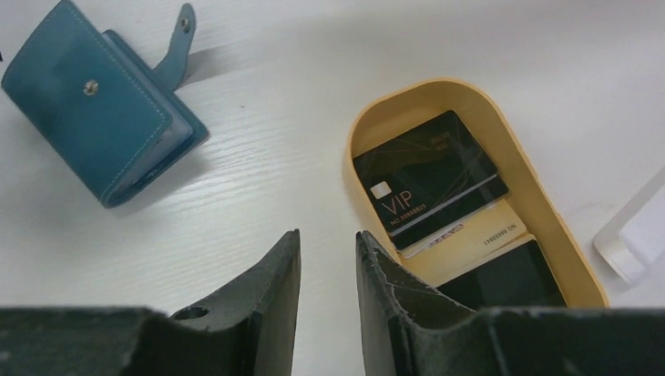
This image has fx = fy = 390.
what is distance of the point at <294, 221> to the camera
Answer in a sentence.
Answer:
In camera coordinates, the point at <294, 221> has a depth of 25.4 centimetres.
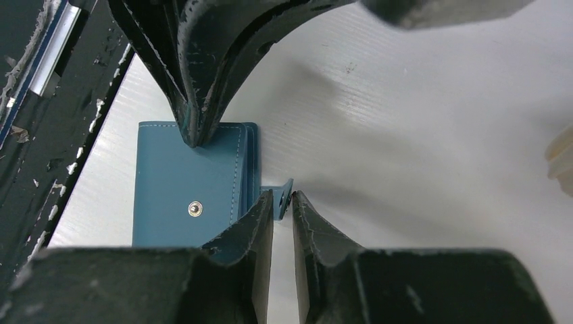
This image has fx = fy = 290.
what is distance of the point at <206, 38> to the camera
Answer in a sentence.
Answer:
In camera coordinates, the point at <206, 38> has a depth of 8.4 centimetres.
